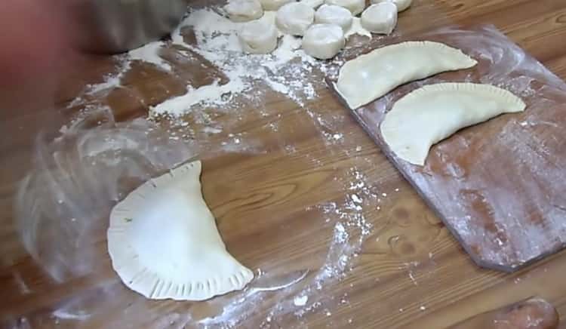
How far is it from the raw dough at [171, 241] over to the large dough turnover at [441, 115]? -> 0.36m or so.
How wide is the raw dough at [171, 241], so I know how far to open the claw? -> I'd put it at 0.12m.
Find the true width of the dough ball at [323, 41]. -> Somewhere near 0.05m.
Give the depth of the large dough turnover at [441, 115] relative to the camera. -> It's roughly 1.21m from the lens.
